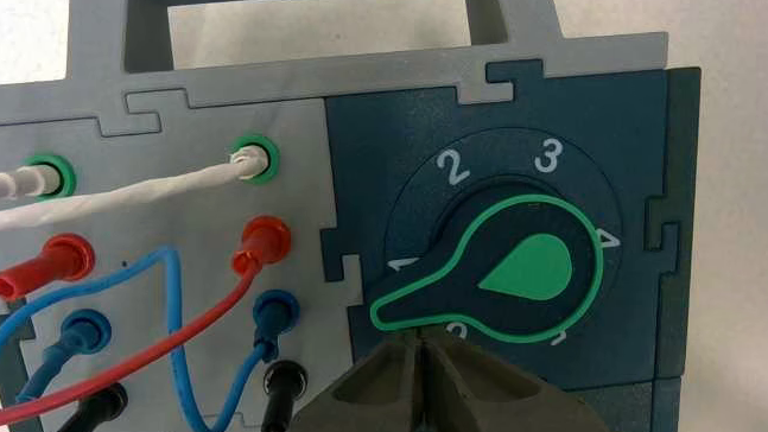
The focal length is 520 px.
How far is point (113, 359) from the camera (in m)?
0.162
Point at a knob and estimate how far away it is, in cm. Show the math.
Location: (500, 271)
Opposite edges: (481, 331), (496, 186)
Size in the image = sqrt((496 - 481)^2 + (331 - 186)^2) = 146 px
Actual size: about 4.3 cm
Depth = focal length * actual size / size in the image = 520 * 4.3 / 146 = 15.3 cm
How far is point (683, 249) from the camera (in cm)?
16.2
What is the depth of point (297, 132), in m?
0.148
